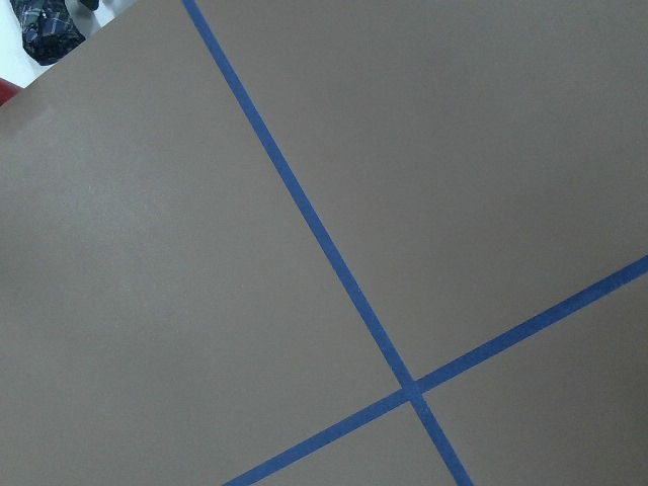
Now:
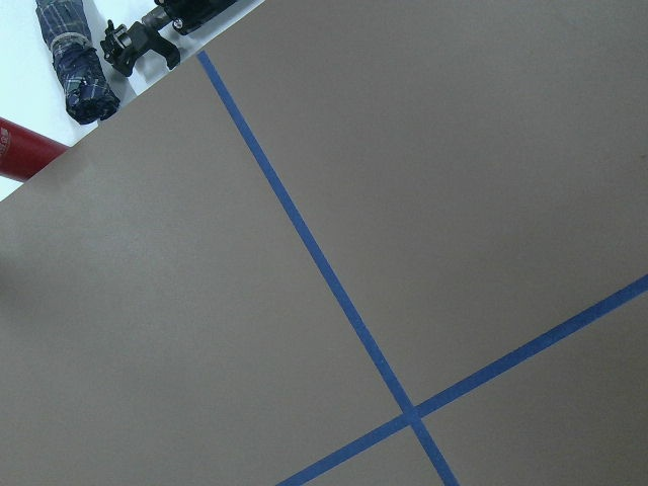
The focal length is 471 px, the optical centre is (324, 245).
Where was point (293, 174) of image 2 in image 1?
[281, 119]
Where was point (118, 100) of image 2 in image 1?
[84, 38]
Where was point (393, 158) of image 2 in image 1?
[396, 102]
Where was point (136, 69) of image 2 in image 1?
[103, 3]
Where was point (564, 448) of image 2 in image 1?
[580, 427]
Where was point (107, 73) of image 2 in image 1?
[71, 7]
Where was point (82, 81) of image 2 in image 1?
[41, 14]
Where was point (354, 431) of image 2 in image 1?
[348, 408]
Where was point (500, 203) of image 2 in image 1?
[518, 154]
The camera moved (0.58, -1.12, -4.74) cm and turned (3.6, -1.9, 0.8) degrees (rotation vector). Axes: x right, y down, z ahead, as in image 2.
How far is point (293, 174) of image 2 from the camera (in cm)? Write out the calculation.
In image 1: (281, 119)
Lens distortion: small
With the camera's turn undone = (281, 119) rotated by (-3.6, 1.9, -0.8) degrees = (296, 151)
Shift in y = 151 - 174 = -23 px
Pixels from centre = 151 - 245 = -94 px
Depth = (focal length * move down - pixels from centre * move ahead) / shift = (471 * (-1.12) - (-94) * (-4.74)) / (-23) = (-527.52 - 445.56) / (-23) = -973.08 / (-23) = 42.3 cm
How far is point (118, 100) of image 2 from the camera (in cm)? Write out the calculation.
In image 1: (84, 38)
Lens distortion: small
With the camera's turn undone = (84, 38) rotated by (-3.6, 1.9, -0.8) degrees = (106, 78)
Shift in y = 78 - 100 = -22 px
Pixels from centre = 78 - 245 = -167 px
Depth = (focal length * move down - pixels from centre * move ahead) / shift = (471 * (-1.12) - (-167) * (-4.74)) / (-22) = (-527.52 - 791.58) / (-22) = -1319.1 / (-22) = 60.0 cm
